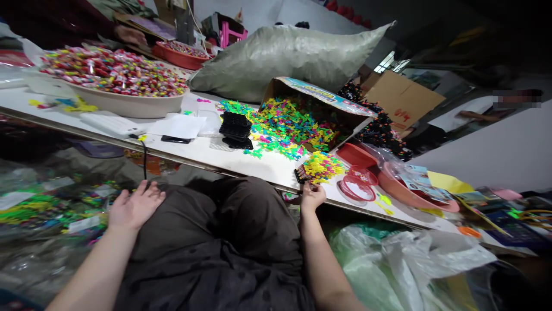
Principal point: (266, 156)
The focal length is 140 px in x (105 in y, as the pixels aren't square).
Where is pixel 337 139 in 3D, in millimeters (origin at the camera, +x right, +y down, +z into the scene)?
(384, -121, 729)

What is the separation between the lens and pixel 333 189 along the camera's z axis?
527mm

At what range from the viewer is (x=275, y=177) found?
46.8cm

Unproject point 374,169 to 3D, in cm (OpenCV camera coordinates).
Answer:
(61.5, 9.8, 77.1)

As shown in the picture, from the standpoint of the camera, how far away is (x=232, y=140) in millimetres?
505

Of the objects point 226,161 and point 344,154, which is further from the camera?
point 344,154

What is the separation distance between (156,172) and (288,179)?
905 mm

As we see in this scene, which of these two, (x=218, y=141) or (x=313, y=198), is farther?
(x=218, y=141)

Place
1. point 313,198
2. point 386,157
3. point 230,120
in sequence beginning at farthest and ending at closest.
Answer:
point 386,157 > point 230,120 > point 313,198

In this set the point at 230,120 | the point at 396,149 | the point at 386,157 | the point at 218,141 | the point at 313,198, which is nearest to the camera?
the point at 313,198

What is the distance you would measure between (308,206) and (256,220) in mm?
165

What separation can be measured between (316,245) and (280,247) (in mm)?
94

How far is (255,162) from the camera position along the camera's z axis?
1.622 feet

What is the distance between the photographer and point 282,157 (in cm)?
57.4

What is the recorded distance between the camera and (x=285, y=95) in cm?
75.7

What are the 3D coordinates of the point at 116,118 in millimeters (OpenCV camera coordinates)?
(-435, -143, 390)

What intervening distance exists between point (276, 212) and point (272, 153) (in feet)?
1.034

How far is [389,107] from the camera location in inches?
49.91

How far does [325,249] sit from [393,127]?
5.795ft

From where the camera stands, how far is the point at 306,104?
76.0 cm

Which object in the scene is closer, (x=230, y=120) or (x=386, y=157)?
(x=230, y=120)

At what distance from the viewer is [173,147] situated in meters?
0.427

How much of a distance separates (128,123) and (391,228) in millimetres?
1151
